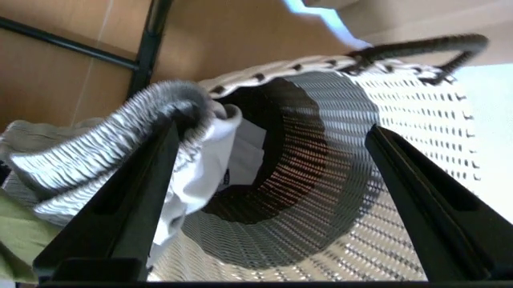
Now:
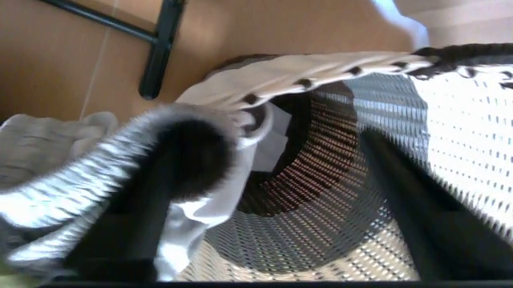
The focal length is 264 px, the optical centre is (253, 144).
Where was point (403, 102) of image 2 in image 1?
[359, 108]
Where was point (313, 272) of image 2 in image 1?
[294, 266]
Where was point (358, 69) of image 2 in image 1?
[300, 66]
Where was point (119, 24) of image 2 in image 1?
[102, 55]
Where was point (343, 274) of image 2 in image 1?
[322, 265]
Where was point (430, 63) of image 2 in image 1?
[354, 61]
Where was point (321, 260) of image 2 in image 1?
[302, 256]
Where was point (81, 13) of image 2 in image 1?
[67, 46]
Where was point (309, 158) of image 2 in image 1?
[286, 169]
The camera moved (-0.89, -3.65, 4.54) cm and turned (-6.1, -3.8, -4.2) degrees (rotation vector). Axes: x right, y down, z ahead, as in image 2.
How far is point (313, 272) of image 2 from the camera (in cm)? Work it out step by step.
Match in image 1: (294, 266)
Lens distortion: small
Corrected for the turn = (294, 266) rotated by (6.1, 3.8, 4.2) degrees = (302, 238)
Shift in y = 238 - 272 = -34 px
Pixels from centre = 238 - 144 = 94 px
Depth = (focal length * move down - pixels from centre * move ahead) / shift = (264 * (-3.65) - 94 * 4.54) / (-34) = (-963.6 - 426.76) / (-34) = -1390.36 / (-34) = 40.9 cm
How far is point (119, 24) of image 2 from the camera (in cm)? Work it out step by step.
Match in image 1: (102, 55)
Lens distortion: small
Corrected for the turn = (102, 55) rotated by (6.1, 3.8, 4.2) degrees = (126, 16)
Shift in y = 16 - 24 = -8 px, too small to triangulate
Depth ~ 47.0 cm
